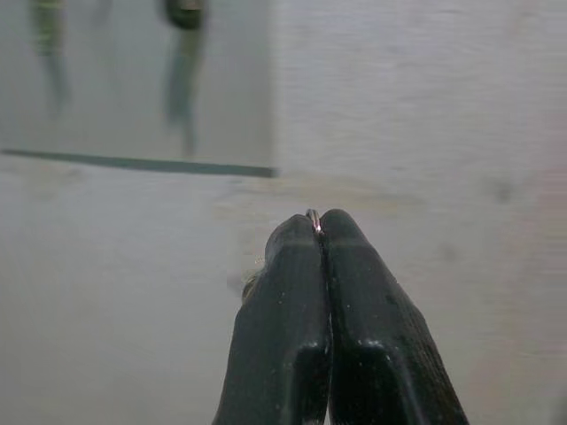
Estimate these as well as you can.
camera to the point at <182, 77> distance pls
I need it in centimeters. around 29.2 cm
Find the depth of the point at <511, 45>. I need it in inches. around 9.5 in
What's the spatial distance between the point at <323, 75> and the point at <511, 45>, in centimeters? around 12.5 cm
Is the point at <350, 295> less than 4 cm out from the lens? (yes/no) no
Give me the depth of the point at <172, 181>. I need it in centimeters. around 33.7 cm
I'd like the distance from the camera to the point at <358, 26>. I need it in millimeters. around 255 mm
